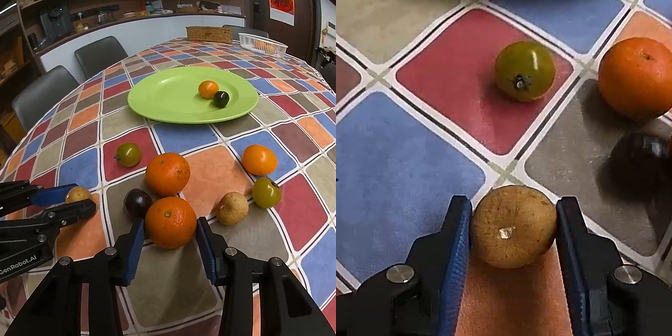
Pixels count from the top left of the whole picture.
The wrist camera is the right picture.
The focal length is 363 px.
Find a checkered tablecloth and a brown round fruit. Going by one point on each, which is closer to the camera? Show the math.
Checkered tablecloth: pixel (377, 186), depth ≈ 13.7 cm
Brown round fruit: pixel (513, 226), depth ≈ 10.2 cm
Depths: 10.2 < 13.7
Answer: brown round fruit
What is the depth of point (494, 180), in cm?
14.6
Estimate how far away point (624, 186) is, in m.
0.152
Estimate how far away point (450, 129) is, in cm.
15.6
